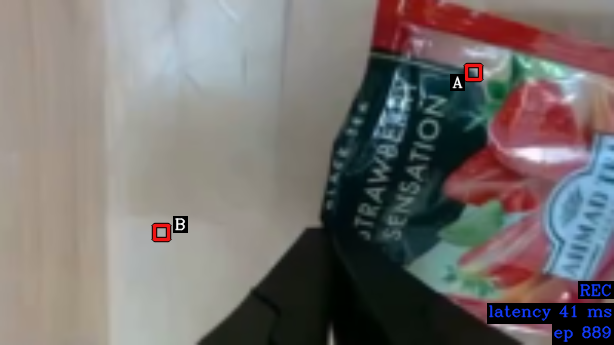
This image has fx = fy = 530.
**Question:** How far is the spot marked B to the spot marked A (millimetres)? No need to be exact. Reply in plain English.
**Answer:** Best guess: 83 millimeters.

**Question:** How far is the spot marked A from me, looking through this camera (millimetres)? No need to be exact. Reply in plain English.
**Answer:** Close to 101 millimeters.

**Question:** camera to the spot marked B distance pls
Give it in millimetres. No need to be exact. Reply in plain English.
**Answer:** 132 millimeters or so.

